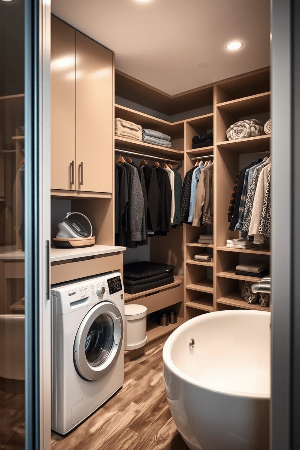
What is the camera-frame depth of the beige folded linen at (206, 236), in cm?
343.0
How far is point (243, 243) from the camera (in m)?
3.084
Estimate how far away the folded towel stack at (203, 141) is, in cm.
334.8
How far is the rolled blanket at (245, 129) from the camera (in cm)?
298.2
